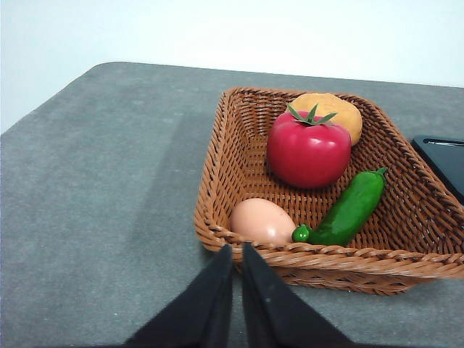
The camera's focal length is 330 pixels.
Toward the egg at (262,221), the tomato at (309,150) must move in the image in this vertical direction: down.
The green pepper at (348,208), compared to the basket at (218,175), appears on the right side in the image.
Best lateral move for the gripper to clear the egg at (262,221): left.
